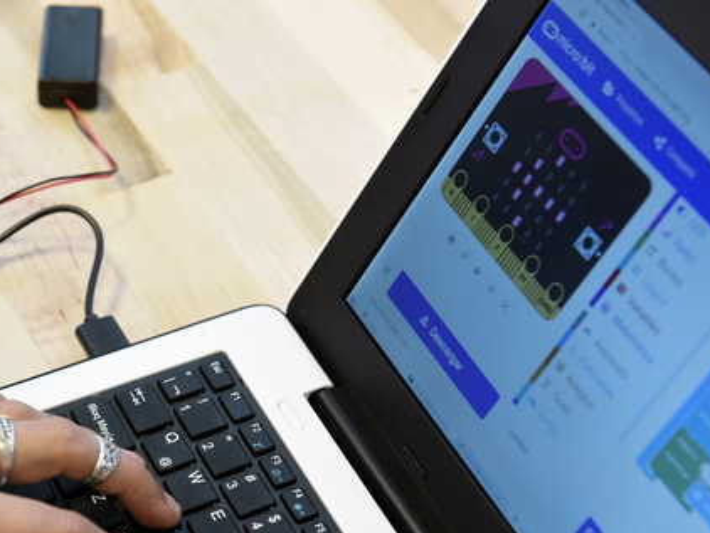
the silver ring seen at (4, 444) depth (centimeters) = 47
the black wire seen at (36, 185) depth from viewpoint (centimeters) = 61
depth to the red wire seen at (49, 182) (centimeters) = 61
the point at (567, 123) distance to camera (centimeters) = 46
the point at (251, 163) observed depth (centimeters) = 63
the point at (322, 385) z-depth (centimeters) = 53
